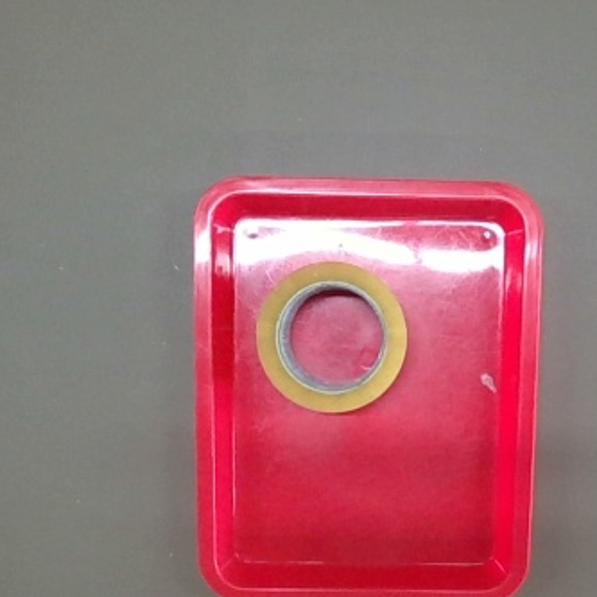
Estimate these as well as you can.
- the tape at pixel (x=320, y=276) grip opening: 11.0 cm
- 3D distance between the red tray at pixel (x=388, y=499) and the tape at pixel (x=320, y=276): 19.3 cm
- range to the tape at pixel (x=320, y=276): 51.2 cm
